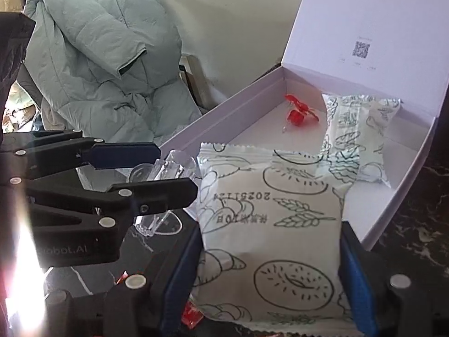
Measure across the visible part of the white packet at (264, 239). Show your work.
Real size ≈ 5.1 cm
Opposite edges: (202, 237), (339, 242)
Apparent size = √((339 − 202)² + (242 − 237)²) = 137 px
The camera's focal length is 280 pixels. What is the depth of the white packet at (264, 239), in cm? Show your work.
Depth = focal length × real size ÷ apparent size = 280 × 5.1 ÷ 137 = 10.4 cm
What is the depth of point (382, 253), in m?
0.228
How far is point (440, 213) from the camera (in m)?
0.241
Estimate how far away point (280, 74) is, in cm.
38.8
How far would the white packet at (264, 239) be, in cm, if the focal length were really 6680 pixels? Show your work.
Depth = focal length × real size ÷ apparent size = 6680 × 5.1 ÷ 137 = 248.7 cm
